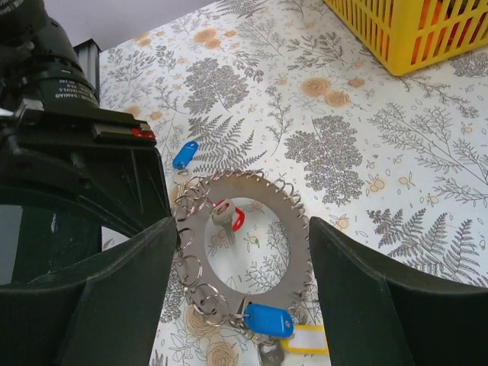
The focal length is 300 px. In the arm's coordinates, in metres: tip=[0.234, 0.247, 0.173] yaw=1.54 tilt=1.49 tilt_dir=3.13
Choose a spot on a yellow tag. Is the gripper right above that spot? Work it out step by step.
Yellow tag: pixel (309, 341)
Going straight down, the gripper lands at: (283, 300)
Error right in the image ≈ 0.017 m
Error up in the image ≈ -0.030 m
Image right, in the arm's axes = (cos(yaw), sin(yaw)) = (cos(1.54), sin(1.54)) = (0.031, 1.000)
Image up, in the arm's axes = (-sin(yaw), cos(yaw)) = (-1.000, 0.031)
Move = error right · image right + error up · image up = 0.017 · (0.031, 1.000) + (-0.030) · (-1.000, 0.031) = (0.031, 0.016) m
Goal = tip + move = (0.234, 0.247) + (0.031, 0.016) = (0.265, 0.263) m
Length of the move = √(0.031² + 0.016²) = 0.035 m
Lined up (within 0.02 m)? 0.035 ≥ 0.02, so no
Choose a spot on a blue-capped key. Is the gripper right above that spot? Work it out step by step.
Blue-capped key: pixel (184, 158)
Going straight down, the gripper lands at: (283, 300)
Error right in the image ≈ -0.122 m
Error up in the image ≈ 0.194 m
Image right, in the arm's axes = (cos(yaw), sin(yaw)) = (cos(1.54), sin(1.54)) = (0.031, 1.000)
Image up, in the arm's axes = (-sin(yaw), cos(yaw)) = (-1.000, 0.031)
Move = error right · image right + error up · image up = -0.122 · (0.031, 1.000) + 0.194 · (-1.000, 0.031) = (-0.198, -0.116) m
Goal = tip + move = (0.234, 0.247) + (-0.198, -0.116) = (0.036, 0.131) m
Length of the move = √((-0.198)² + (-0.116)²) = 0.229 m
Lined up (within 0.02 m)? 0.229 ≥ 0.02, so no
